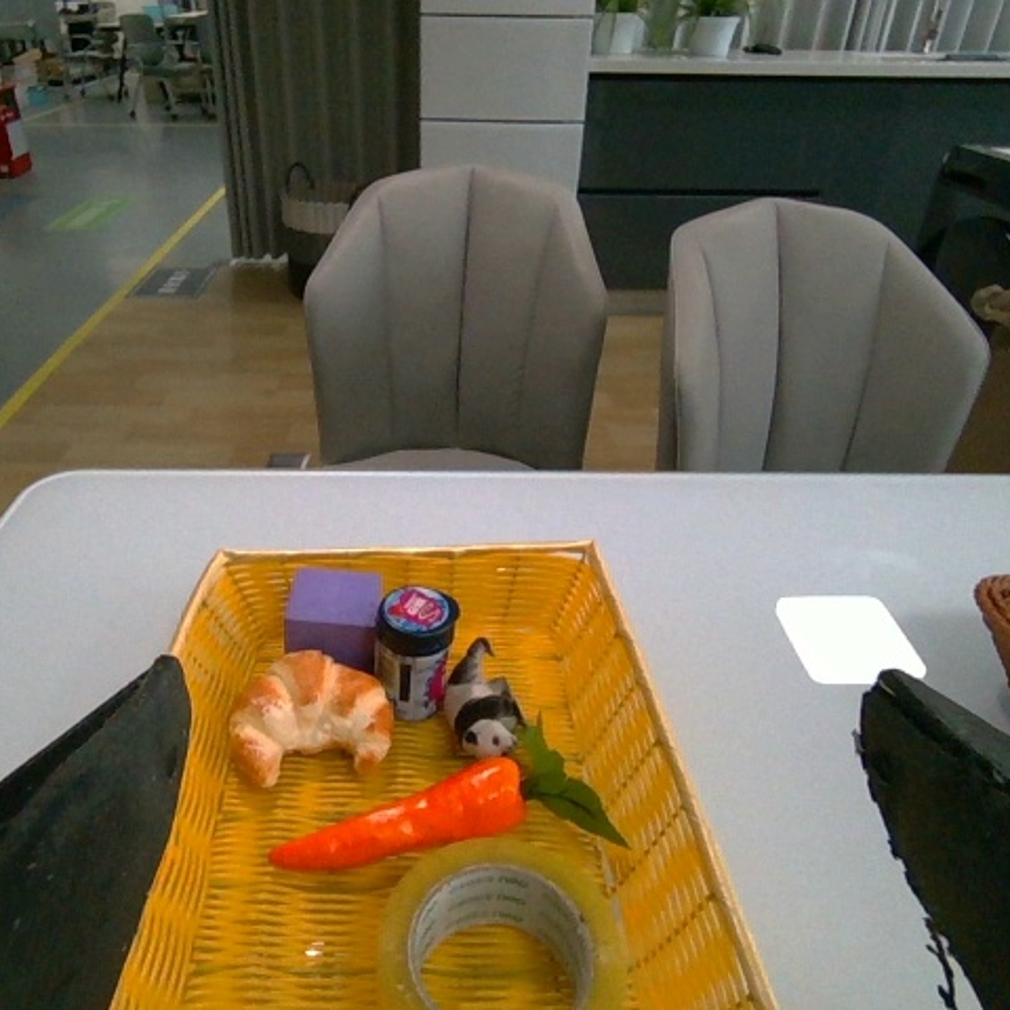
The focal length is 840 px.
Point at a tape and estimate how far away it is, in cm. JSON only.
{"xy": [480, 882], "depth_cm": 40.2}
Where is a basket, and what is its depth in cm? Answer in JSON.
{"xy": [238, 931], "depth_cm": 41.1}
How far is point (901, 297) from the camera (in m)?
1.100
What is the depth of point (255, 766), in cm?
47.1
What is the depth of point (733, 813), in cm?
48.4
